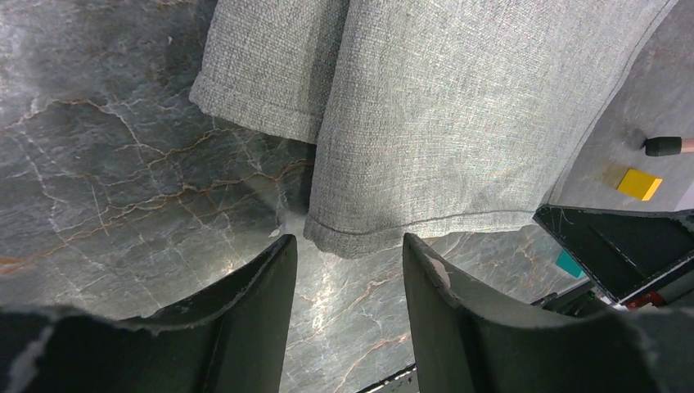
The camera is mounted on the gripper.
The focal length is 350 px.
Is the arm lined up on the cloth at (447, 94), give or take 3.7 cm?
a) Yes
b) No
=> b) No
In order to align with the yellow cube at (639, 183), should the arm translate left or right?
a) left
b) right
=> b) right
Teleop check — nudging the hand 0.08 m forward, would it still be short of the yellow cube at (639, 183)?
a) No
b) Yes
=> b) Yes
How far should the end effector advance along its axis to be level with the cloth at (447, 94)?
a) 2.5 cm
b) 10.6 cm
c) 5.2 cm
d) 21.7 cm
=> c) 5.2 cm
